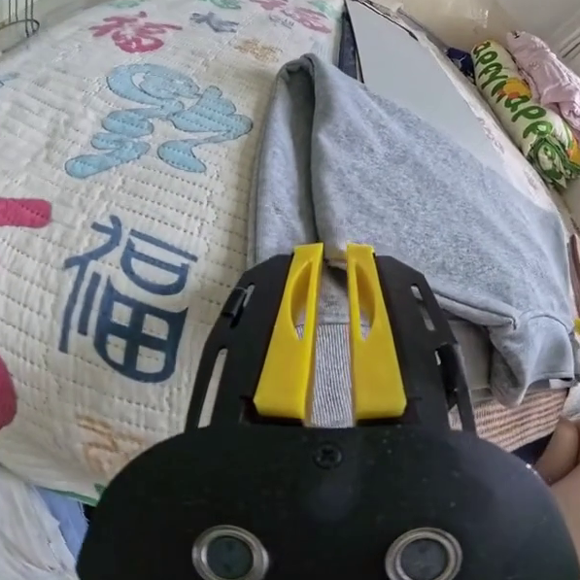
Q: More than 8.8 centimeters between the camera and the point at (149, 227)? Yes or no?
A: Yes
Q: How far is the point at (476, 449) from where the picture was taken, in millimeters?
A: That's 45 millimeters.
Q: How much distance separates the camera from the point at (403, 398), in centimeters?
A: Estimated at 6.4 centimeters.
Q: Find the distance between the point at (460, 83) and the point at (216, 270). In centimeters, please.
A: About 139.3 centimeters, straight-line.
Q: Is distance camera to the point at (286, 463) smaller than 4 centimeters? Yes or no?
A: No
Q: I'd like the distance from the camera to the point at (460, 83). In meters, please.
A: Roughly 0.837 meters from the viewpoint.
